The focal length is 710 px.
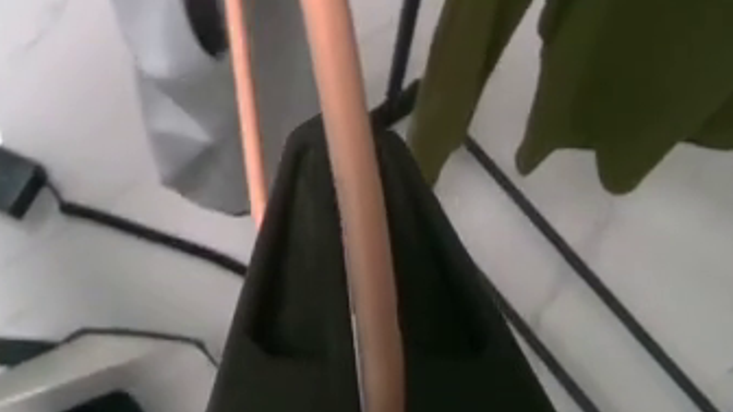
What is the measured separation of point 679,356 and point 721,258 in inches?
7.28

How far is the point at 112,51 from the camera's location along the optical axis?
50.34 inches

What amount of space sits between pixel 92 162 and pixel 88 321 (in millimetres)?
283

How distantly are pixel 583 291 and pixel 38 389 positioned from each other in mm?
840

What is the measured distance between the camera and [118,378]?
835 mm

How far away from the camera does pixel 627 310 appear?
46.90 inches

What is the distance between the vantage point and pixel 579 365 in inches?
45.78

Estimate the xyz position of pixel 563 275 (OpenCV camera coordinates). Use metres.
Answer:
(0.319, 0.111, 1.209)

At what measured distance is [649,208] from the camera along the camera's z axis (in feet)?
4.124

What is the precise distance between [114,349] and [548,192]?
769 millimetres

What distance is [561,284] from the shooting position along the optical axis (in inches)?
47.35

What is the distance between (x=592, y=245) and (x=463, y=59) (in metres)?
0.623

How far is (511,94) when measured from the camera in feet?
4.329

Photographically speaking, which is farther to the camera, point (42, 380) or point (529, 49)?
point (529, 49)

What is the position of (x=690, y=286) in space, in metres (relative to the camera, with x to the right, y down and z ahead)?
(0.518, 0.127, 1.212)

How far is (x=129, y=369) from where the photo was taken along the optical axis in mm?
843

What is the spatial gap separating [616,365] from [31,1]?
123.8 centimetres

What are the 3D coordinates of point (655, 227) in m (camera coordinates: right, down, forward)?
(0.480, 0.033, 1.246)

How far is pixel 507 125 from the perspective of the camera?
1293mm
